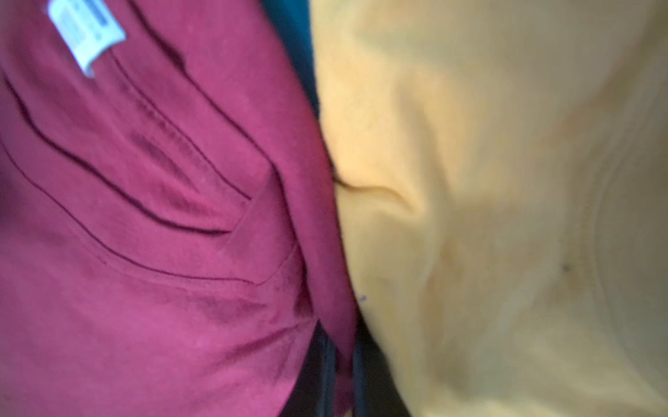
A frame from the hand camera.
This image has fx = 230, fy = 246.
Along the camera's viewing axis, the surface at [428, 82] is three inches out.
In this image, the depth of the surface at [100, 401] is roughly four inches.
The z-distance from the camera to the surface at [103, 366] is four inches.
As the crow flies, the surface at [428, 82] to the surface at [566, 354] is four inches.
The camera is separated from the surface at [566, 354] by four inches.
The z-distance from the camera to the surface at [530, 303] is four inches.
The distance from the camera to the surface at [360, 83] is three inches.
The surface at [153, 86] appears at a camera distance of three inches.
